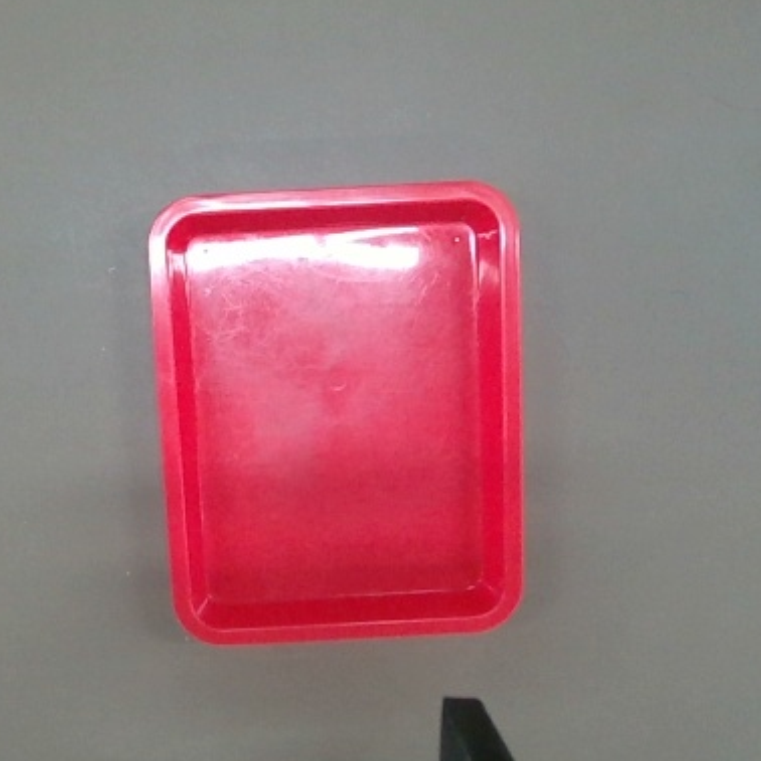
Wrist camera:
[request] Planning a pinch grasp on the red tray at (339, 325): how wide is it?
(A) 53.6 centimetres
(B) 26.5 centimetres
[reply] (B)
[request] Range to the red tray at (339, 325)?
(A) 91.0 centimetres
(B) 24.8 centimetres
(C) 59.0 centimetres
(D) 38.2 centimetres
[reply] (C)
